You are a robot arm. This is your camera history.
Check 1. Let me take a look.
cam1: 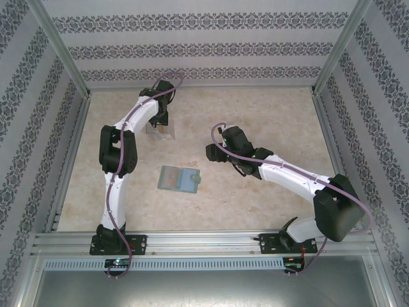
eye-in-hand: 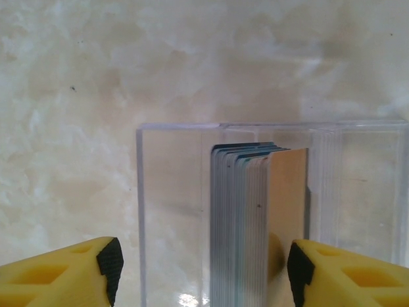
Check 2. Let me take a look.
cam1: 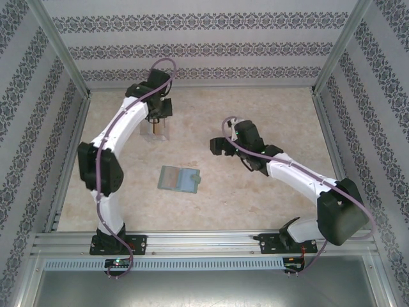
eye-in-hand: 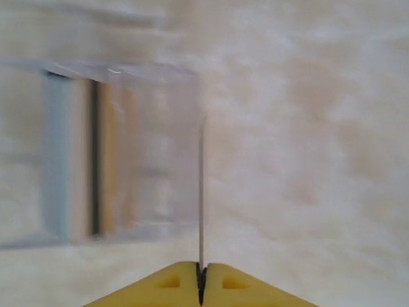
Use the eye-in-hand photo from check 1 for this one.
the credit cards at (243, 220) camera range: 4 inches
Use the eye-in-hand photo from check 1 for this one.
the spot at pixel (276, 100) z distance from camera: 6 inches
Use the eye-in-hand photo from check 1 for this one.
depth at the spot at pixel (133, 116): 7 inches
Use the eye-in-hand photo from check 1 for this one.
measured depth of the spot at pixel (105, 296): 3 inches
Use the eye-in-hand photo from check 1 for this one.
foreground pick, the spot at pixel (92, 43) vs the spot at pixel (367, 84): The spot at pixel (367, 84)
